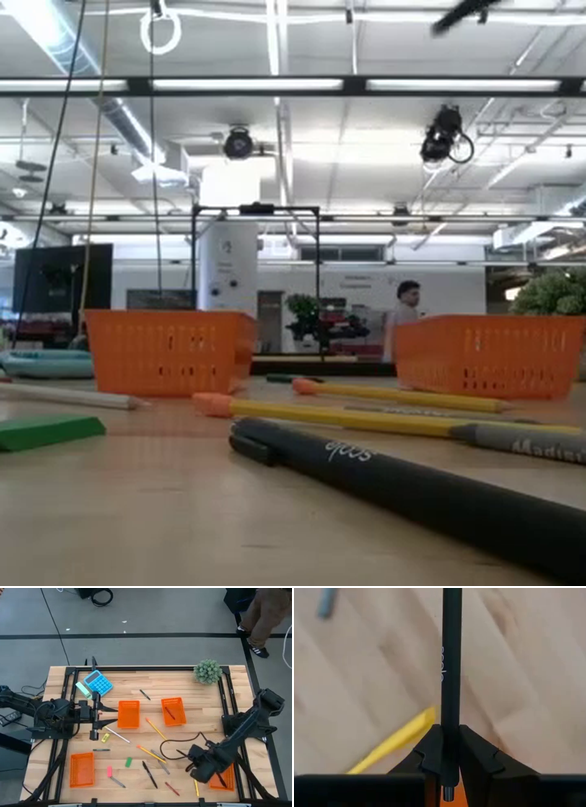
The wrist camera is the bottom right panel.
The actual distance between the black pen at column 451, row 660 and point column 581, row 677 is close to 131 mm.
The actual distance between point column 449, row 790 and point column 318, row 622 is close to 171 mm.
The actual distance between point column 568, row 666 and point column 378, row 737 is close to 173 mm.
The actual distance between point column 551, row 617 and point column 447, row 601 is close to 109 mm.
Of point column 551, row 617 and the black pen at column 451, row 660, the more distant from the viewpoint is point column 551, row 617.
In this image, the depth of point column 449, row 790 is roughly 95 mm.
